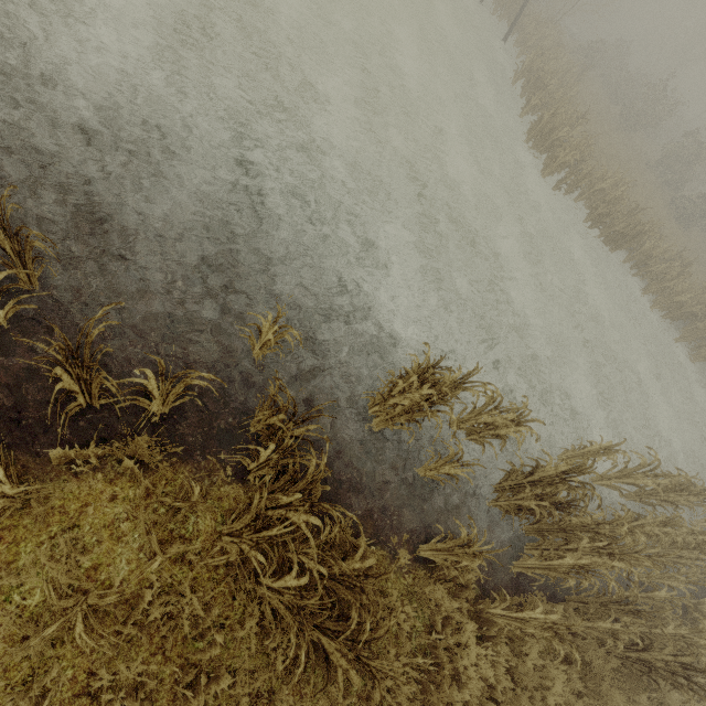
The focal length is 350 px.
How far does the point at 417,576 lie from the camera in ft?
17.8

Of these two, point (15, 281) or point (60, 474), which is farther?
point (15, 281)

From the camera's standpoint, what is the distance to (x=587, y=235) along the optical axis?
16.0 m

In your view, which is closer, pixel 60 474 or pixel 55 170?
pixel 60 474

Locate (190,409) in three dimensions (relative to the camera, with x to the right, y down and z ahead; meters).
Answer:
(-2.19, 0.77, 4.75)

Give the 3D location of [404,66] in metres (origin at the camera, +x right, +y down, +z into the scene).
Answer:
(1.96, -10.93, 13.48)

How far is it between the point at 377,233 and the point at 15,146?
6.43 m

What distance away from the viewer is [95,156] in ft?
18.3

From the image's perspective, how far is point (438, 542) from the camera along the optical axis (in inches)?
231

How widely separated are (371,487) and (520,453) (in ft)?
13.4

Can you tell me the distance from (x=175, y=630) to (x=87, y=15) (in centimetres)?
1028

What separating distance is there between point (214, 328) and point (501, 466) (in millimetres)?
6232

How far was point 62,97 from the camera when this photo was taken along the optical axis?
5715 mm

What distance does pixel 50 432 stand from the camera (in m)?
3.93

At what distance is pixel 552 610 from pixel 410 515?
10.7ft

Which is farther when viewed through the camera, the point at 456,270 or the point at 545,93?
the point at 545,93

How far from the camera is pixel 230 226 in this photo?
6340 mm

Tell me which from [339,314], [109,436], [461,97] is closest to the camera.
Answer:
[109,436]

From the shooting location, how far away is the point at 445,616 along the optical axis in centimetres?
534

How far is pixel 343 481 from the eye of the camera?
545cm

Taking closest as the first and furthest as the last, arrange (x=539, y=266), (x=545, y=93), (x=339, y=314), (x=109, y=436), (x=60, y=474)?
1. (x=60, y=474)
2. (x=109, y=436)
3. (x=339, y=314)
4. (x=539, y=266)
5. (x=545, y=93)

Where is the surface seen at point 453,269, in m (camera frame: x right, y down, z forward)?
(2.75, -2.27, 9.60)
